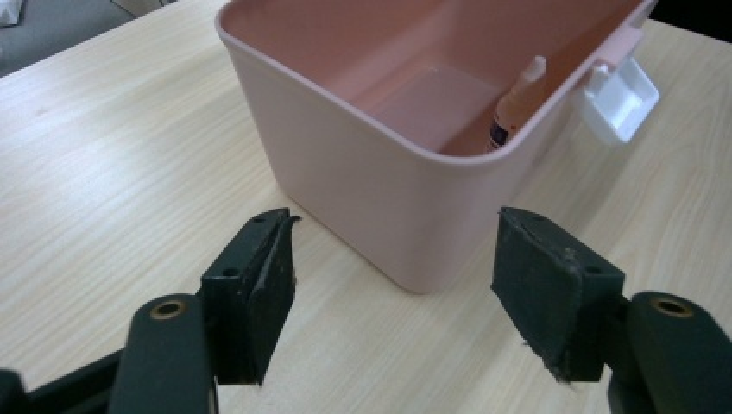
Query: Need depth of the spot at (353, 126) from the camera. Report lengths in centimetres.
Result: I'd estimate 14.3 centimetres.
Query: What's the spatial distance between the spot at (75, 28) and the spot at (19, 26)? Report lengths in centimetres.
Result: Close to 25.6 centimetres.
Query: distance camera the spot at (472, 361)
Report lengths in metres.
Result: It's 0.205 metres away.
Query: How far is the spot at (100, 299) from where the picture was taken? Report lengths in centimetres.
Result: Maybe 23.2 centimetres.
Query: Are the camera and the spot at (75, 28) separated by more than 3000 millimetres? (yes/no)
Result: No.
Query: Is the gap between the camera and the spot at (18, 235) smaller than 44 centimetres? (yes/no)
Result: Yes.
